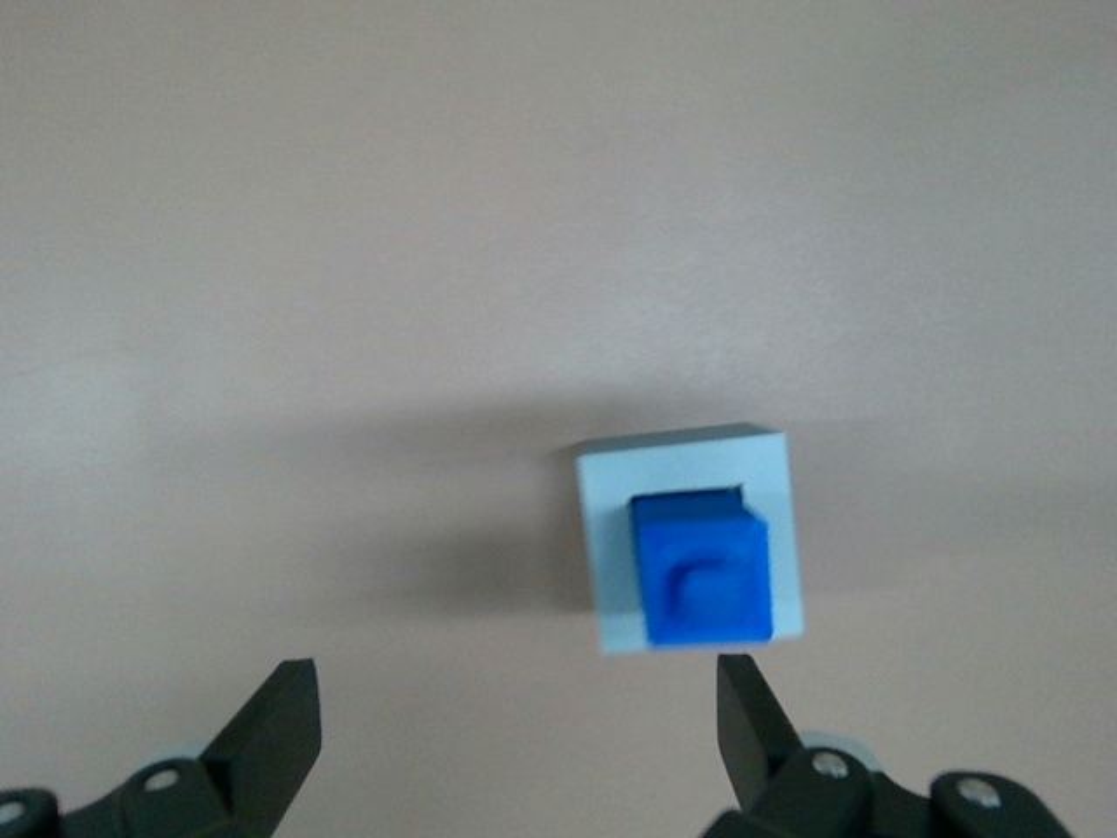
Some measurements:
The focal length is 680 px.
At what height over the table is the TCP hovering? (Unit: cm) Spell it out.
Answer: Twenty-three centimetres.
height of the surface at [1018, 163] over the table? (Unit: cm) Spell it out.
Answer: Zero centimetres.
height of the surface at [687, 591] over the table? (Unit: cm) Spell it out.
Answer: Fourteen centimetres.
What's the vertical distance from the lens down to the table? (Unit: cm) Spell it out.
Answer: Thirty-eight centimetres.
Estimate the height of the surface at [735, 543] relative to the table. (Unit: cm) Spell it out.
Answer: Fourteen centimetres.
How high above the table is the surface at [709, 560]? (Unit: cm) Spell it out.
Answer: Fourteen centimetres.
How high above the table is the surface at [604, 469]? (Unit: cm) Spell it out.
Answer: Eight centimetres.
